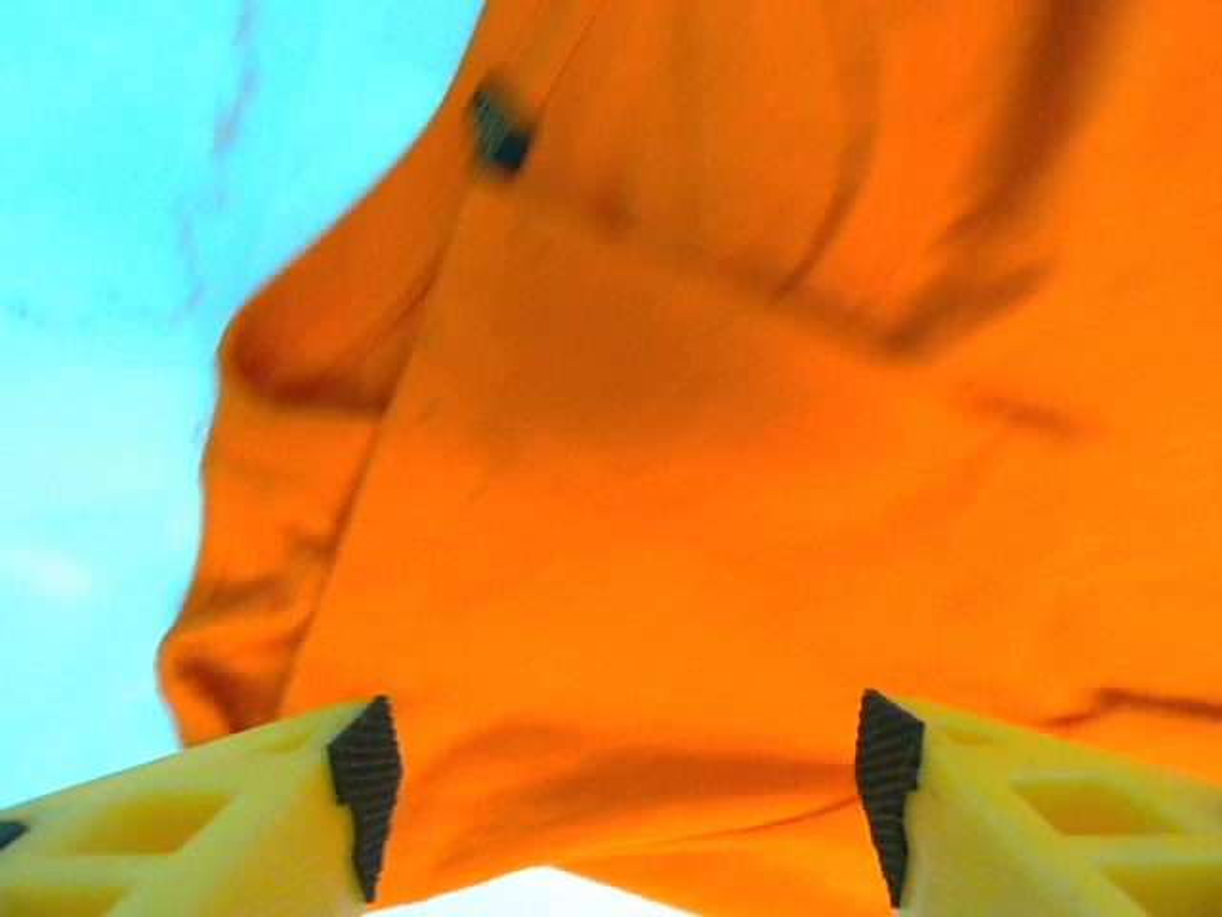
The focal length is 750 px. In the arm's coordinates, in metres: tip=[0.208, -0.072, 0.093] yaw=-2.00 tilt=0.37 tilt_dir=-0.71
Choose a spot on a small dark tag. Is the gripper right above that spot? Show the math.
Small dark tag: at (497, 130)
Where the gripper would land: (585, 574)
Gap right in the picture ≈ -0.017 m
Gap up in the picture ≈ 0.100 m
Picture right, in the arm's axes = (cos(yaw), sin(yaw)) = (cos(-2.00), sin(-2.00)) = (-0.416, -0.909)
Picture up, in the arm's axes = (-sin(yaw), cos(yaw)) = (0.909, -0.416)
Move = gap right × picture right + gap up × picture up = -0.017 × (-0.416, -0.909) + 0.100 × (0.909, -0.416) = (0.098, -0.026) m
New position = tip + move = (0.208, -0.072) + (0.098, -0.026) = (0.306, -0.098) m
Length of the move = √(0.098² + (-0.026)²) = 0.101 m
Lined up (within 0.02 m)? 0.101 ≥ 0.02, so no
